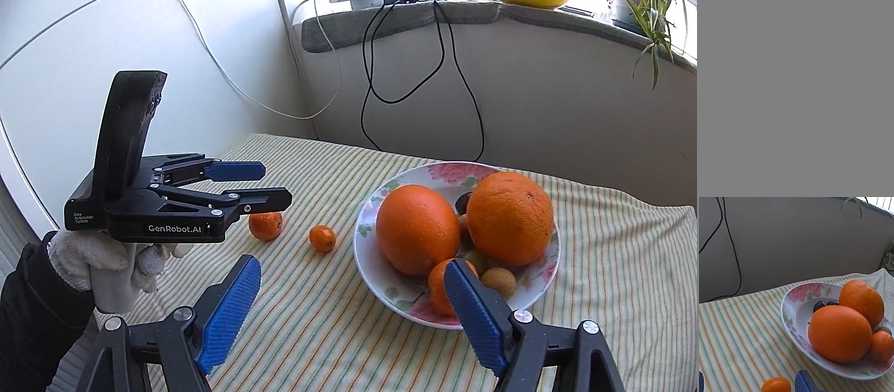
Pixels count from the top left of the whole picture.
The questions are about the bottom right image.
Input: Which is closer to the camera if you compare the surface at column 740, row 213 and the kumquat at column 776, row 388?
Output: the kumquat at column 776, row 388
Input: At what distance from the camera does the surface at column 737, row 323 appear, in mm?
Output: ~240 millimeters
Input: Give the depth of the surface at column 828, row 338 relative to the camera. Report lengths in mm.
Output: ~191 millimeters
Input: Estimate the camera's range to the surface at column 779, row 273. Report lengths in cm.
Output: ~58.3 centimeters
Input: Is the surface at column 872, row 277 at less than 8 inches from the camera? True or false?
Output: false
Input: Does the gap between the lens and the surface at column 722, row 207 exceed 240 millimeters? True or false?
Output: true
